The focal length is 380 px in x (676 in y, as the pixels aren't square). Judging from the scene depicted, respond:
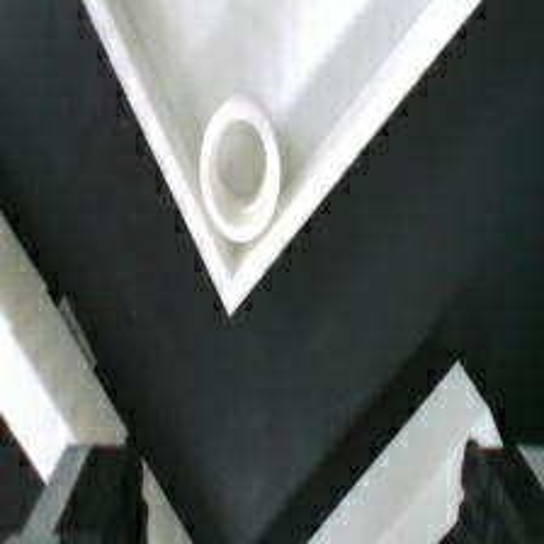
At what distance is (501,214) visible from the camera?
0.587 feet

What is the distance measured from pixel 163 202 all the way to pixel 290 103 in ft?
0.206

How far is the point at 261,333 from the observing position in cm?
18.7

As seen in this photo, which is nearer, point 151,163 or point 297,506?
point 151,163

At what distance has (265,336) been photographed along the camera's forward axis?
18.7cm

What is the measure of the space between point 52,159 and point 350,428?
0.518 feet

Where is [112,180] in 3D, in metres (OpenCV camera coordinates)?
(-0.073, -0.022, 0.173)

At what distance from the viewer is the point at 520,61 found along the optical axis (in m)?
0.168

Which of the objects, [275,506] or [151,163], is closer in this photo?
[151,163]

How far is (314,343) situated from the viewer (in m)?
0.188

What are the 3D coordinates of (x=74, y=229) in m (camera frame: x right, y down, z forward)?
(-0.093, -0.010, 0.177)

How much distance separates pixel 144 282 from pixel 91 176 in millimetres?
35

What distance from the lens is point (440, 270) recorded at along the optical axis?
0.599 ft

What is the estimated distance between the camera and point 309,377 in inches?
7.52

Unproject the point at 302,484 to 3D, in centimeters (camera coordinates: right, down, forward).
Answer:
(1.4, 6.4, 20.1)

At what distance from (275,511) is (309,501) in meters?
0.018

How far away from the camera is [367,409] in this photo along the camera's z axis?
0.194 m

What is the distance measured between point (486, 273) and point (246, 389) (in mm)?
120

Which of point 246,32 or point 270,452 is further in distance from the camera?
point 270,452

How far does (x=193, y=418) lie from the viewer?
194mm

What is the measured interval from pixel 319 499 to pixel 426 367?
0.067m
